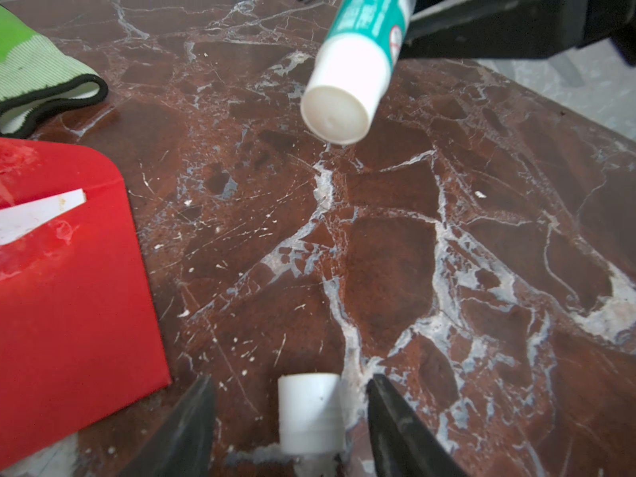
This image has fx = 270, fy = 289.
Q1. Seen from the camera, which is farther off, the glue stick at (358,62) or the marble table at (407,268)?
A1. marble table

Q2. Which object, pixel (574,35) or pixel (159,336), has more distance to the camera?
A2. pixel (159,336)

Q3. I need to know which is nearer the camera, pixel (63,318) or pixel (574,195).
A3. pixel (63,318)

Q4. Which sits further from the lens, pixel (38,399) or pixel (417,89)?
A4. pixel (417,89)

